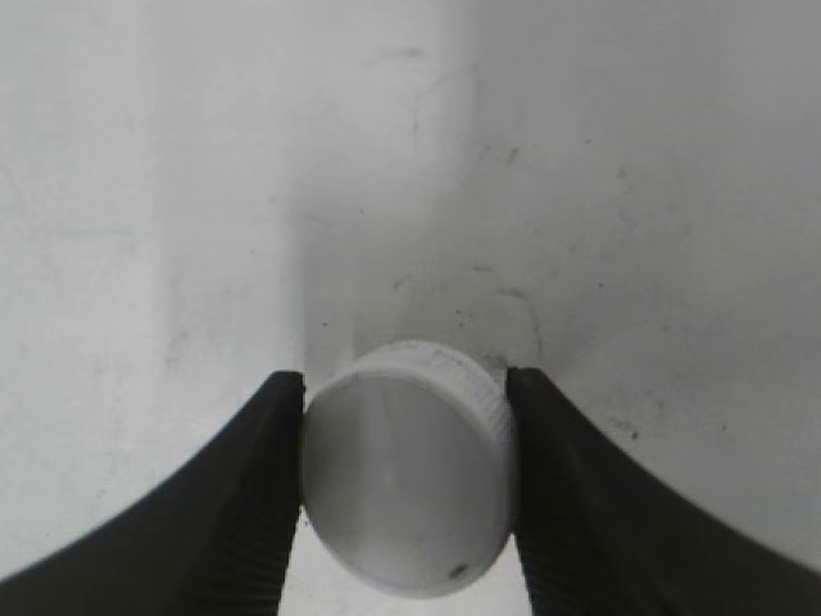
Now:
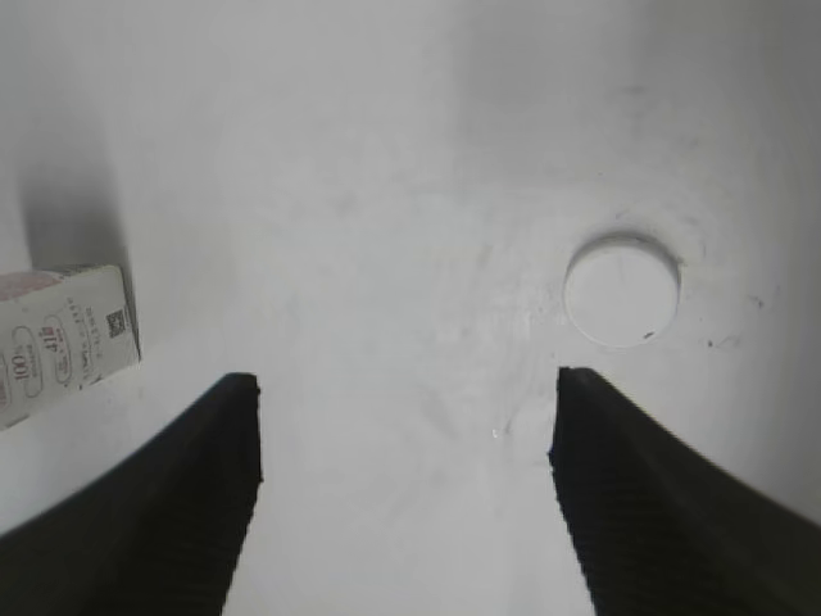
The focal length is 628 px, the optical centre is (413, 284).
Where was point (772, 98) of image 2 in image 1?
[624, 71]
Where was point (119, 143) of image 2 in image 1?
out of view
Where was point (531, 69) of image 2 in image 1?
[213, 19]
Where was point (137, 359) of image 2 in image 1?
out of view
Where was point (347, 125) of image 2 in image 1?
out of view
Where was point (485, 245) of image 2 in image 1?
[169, 339]
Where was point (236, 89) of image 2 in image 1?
out of view
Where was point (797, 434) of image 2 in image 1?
out of view
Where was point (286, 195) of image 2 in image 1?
out of view
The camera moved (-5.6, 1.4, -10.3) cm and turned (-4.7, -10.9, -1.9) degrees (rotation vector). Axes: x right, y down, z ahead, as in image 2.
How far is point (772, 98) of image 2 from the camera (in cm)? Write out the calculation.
Same point in image 1: (624, 71)
Lens distortion: small
Without the rotation = (624, 71) rotated by (4.7, 10.9, 1.9) degrees = (787, -1)
Disparity in y = -1 - 98 = -99 px
Pixels from centre = -1 - 284 = -285 px
Depth = (focal length × move down - pixels from centre × move ahead) / disparity = (628 × 1.4 - (-285) × (-10.3)) / (-99) = (879.2 - 2935.5) / (-99) = -2056.3 / (-99) = 20.8 cm
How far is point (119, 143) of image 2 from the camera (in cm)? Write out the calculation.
Same point in image 1: out of view, so can't triangulate
Estimated depth ≈ 29.9 cm
